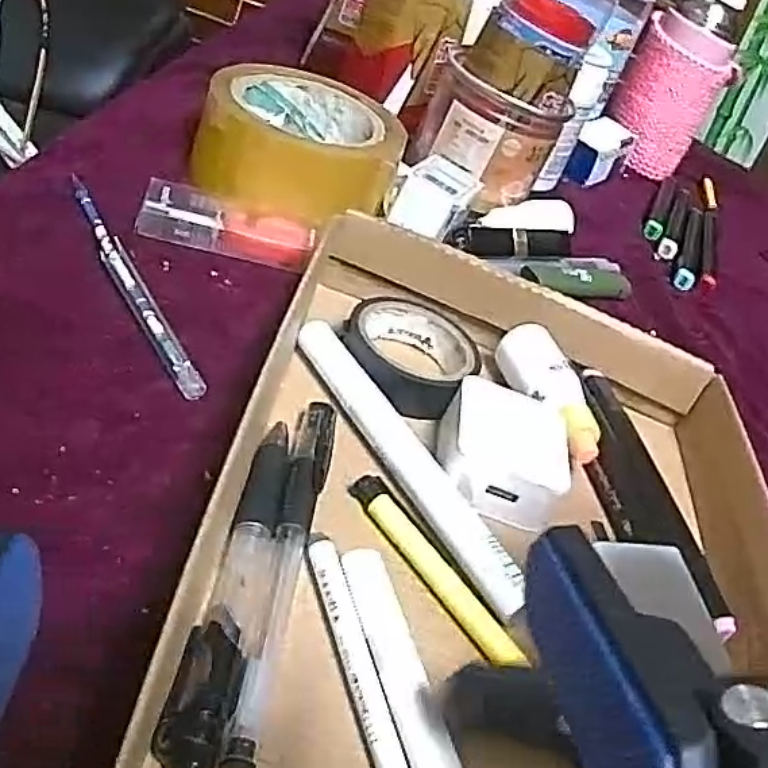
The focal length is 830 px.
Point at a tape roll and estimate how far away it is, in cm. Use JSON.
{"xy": [285, 141], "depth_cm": 38.9}
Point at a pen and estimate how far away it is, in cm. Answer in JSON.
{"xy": [180, 366], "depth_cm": 30.7}
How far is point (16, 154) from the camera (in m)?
1.021
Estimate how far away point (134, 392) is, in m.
0.296
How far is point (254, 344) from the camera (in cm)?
34.0
